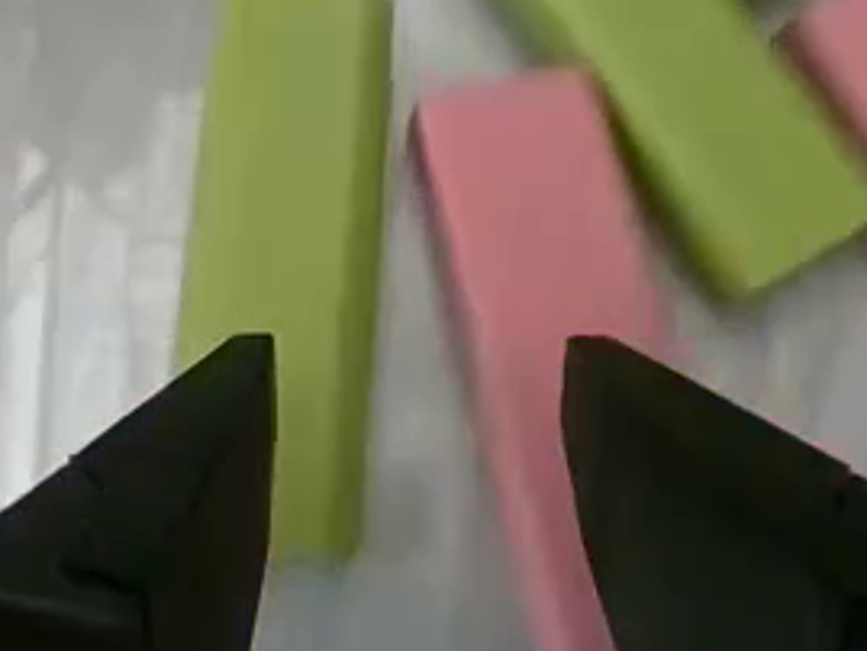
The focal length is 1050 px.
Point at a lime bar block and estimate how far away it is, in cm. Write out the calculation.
Position in the image: (288, 207)
Edge pixels: (186, 262), (379, 275)
Size in the image = sqrt((379 - 186)^2 + (275 - 262)^2) = 193 px
Physical size: about 2.5 cm
Distance from the camera = focal length * physical size / size in the image = 1050 * 2.5 / 193 = 13.6 cm
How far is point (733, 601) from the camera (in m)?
0.07
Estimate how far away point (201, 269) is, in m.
0.14
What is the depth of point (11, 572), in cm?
6.1
